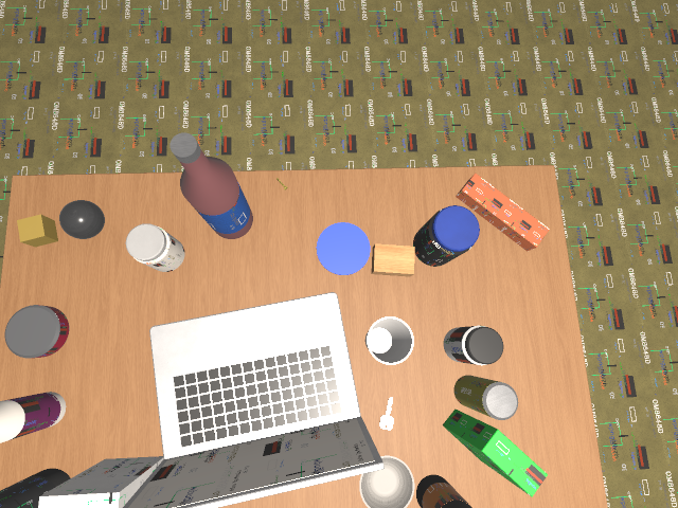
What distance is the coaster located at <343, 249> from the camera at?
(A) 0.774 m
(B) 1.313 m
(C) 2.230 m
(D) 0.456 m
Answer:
A
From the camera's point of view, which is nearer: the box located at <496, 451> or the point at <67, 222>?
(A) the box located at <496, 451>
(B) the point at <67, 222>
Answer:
A
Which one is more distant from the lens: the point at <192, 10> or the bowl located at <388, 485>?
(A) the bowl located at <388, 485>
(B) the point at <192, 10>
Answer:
B
